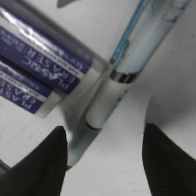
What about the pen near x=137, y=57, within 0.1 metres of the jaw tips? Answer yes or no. Yes
